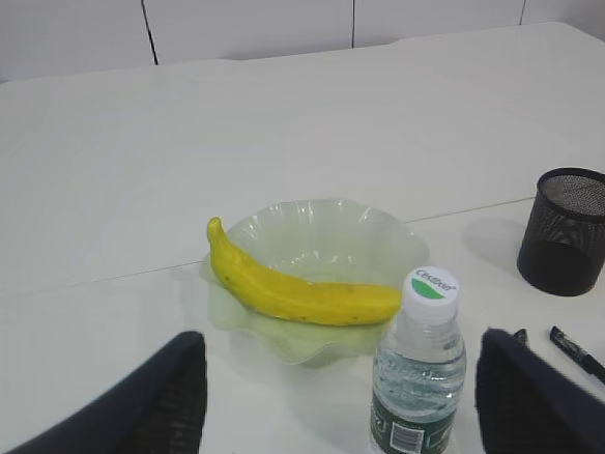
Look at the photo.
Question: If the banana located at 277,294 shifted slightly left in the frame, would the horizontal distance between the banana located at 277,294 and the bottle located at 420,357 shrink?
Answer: No

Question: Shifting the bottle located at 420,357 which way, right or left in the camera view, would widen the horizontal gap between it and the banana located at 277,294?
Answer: Right

